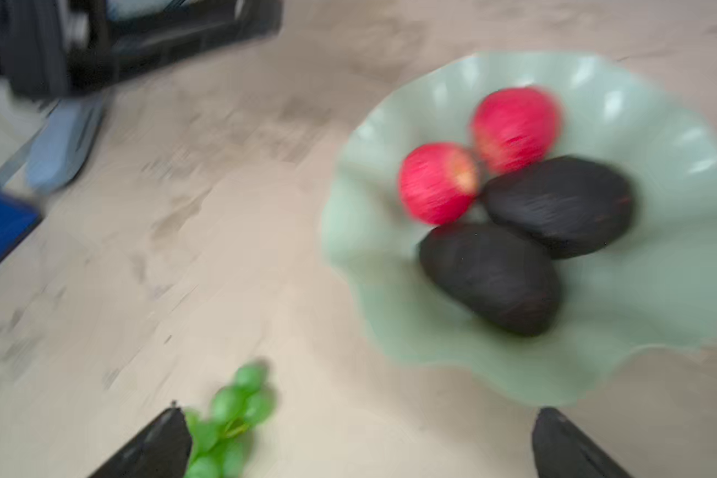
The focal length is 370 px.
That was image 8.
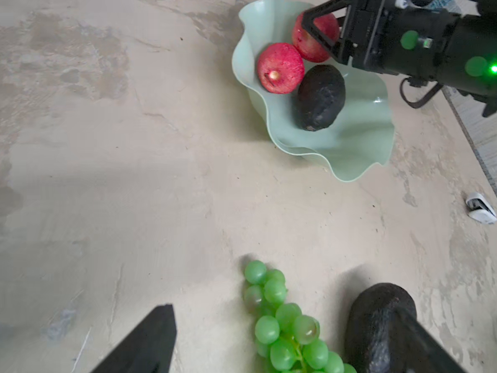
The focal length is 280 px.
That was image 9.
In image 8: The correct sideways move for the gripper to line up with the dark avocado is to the right.
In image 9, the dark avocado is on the right.
